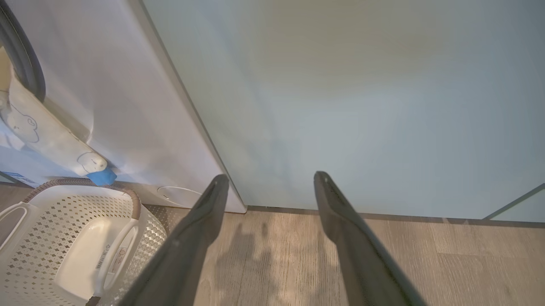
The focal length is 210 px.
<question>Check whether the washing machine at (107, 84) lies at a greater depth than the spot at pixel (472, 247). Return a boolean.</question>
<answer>False</answer>
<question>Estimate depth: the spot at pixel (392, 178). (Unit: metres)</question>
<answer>Roughly 0.270 metres.</answer>
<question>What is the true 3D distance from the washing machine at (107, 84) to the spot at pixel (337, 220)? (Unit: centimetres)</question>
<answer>Roughly 23.5 centimetres.</answer>
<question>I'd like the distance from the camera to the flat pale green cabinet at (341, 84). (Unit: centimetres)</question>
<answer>Roughly 16.4 centimetres.</answer>
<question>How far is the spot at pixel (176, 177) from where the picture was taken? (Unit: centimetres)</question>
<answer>Roughly 33.7 centimetres.</answer>
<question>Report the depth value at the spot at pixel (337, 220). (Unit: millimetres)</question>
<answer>Roughly 74 millimetres.</answer>
